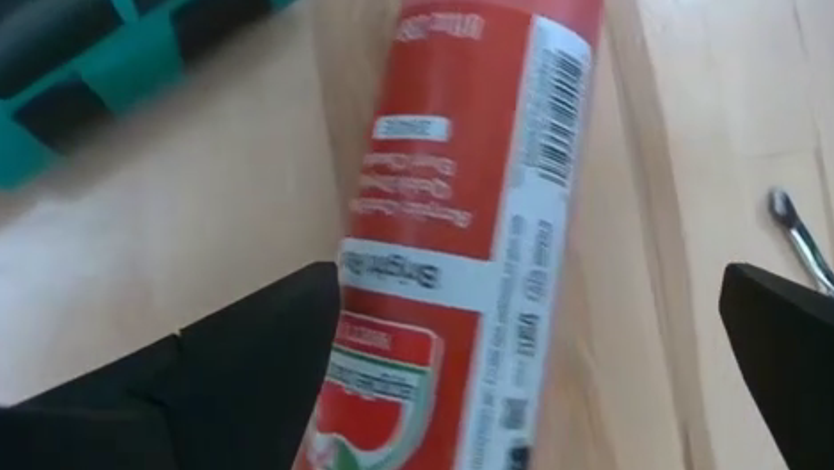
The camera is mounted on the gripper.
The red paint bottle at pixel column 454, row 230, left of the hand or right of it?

left

